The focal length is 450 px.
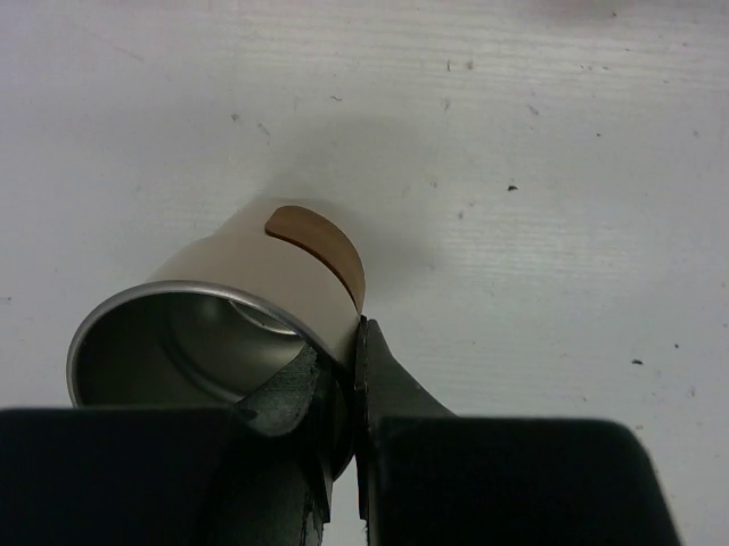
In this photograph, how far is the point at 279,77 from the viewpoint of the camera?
0.177m

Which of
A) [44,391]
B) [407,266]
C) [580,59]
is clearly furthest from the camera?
[44,391]

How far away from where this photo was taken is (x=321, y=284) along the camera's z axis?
0.434 feet

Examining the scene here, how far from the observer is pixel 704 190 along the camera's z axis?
0.179 meters

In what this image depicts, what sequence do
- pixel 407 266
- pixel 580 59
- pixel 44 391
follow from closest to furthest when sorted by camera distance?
pixel 580 59 < pixel 407 266 < pixel 44 391

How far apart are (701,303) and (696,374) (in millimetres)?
38

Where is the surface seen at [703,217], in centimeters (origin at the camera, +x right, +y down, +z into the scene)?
(13.8, -2.4, 18.3)

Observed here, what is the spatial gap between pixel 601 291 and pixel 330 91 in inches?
5.75

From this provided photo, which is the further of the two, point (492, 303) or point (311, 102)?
point (492, 303)

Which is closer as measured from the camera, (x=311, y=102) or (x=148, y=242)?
(x=311, y=102)

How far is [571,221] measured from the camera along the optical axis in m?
0.188

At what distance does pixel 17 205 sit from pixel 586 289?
266 mm

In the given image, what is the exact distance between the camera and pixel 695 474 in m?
0.231

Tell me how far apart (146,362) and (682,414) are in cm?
24.3

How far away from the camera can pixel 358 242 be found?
20.0 cm

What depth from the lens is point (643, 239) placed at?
7.41 inches

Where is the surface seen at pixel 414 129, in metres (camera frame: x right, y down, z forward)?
(0.017, -0.060, 0.180)

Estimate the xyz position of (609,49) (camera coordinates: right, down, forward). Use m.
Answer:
(0.089, -0.085, 0.163)

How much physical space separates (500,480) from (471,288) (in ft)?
0.570

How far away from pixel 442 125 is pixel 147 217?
13.8 cm

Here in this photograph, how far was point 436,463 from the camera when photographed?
3.4 cm

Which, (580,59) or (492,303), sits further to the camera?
(492,303)

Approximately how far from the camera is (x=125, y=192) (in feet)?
0.657
